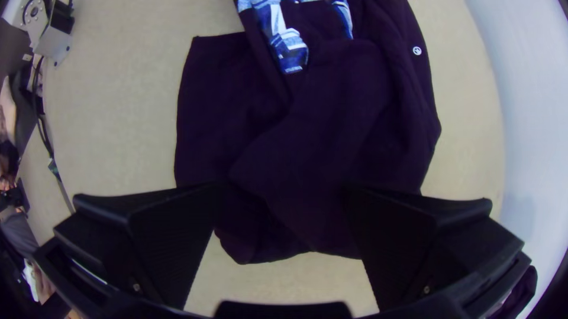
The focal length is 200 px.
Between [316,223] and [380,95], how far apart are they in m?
0.089

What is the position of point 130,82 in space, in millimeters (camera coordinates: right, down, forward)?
(-161, -55, 162)

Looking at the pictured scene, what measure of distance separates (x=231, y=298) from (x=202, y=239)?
0.194 m

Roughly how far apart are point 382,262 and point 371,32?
5.94 inches

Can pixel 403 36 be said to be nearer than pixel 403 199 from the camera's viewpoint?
No

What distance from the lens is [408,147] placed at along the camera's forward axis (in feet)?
0.367

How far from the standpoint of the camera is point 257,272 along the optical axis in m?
0.191

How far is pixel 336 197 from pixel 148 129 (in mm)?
179

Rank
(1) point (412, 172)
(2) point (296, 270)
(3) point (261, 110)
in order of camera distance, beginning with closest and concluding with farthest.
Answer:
(1) point (412, 172)
(3) point (261, 110)
(2) point (296, 270)

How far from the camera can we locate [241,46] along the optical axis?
156 millimetres

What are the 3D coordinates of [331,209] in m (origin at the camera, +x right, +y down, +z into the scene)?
(0.027, 0.043, 0.111)

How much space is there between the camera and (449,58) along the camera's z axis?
0.668 ft

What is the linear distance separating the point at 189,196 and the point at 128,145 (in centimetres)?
15.6

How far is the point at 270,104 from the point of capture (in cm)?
14.6

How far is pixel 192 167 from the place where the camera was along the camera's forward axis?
0.149 m

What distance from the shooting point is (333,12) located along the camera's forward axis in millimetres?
129

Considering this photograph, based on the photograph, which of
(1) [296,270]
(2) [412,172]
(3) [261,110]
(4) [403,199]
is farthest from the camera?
(1) [296,270]

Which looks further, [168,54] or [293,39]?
[168,54]

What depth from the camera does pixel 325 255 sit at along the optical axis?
0.650 ft

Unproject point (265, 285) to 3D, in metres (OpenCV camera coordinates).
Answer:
(-0.023, 0.179, 0.193)

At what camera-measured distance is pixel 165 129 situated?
0.559 ft

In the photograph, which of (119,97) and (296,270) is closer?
(119,97)

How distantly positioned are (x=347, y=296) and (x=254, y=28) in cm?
33.2
